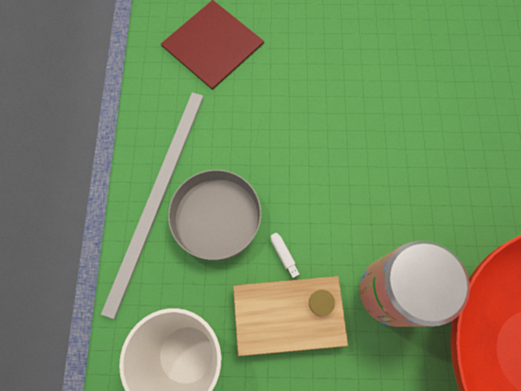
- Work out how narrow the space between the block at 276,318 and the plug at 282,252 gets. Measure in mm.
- 4 mm
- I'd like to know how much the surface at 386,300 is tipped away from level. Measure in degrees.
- 89°
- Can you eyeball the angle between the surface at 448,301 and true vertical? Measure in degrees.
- 90°
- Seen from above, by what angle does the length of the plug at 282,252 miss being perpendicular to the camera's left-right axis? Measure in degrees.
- 27°
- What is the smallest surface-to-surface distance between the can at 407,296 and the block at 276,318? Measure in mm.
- 24 mm
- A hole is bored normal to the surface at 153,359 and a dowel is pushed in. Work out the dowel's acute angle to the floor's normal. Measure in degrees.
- 81°
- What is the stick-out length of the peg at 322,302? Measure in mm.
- 8 mm
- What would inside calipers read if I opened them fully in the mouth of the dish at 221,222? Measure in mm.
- 100 mm
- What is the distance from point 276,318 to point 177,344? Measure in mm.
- 111 mm
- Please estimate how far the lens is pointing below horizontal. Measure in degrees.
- 73°
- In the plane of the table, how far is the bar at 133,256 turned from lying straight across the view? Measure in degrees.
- 72°
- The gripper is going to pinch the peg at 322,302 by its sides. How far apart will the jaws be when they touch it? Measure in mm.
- 26 mm
